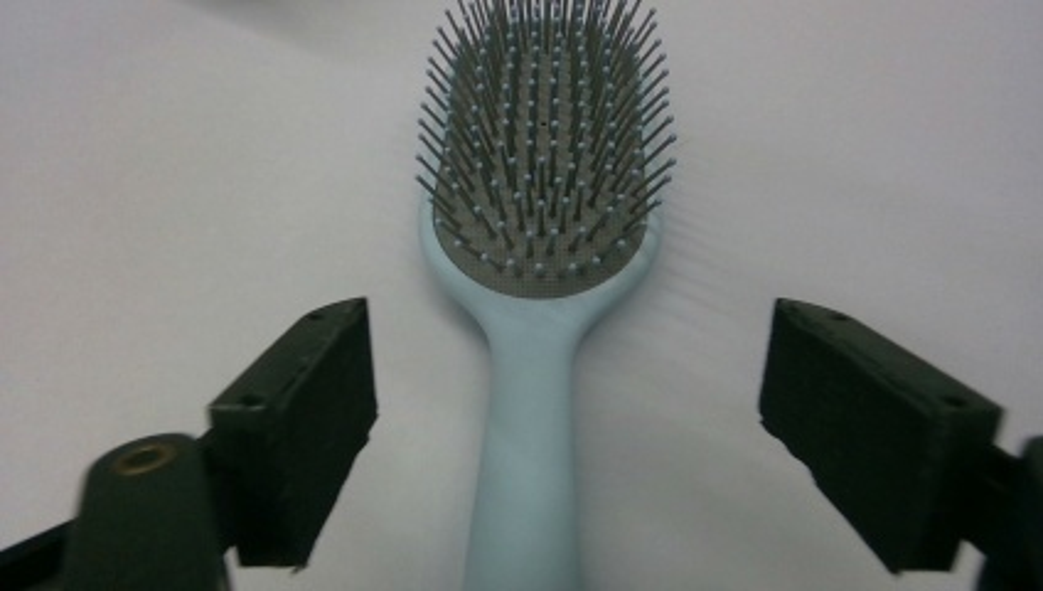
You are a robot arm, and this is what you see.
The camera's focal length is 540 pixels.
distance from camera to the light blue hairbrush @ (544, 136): 156 mm
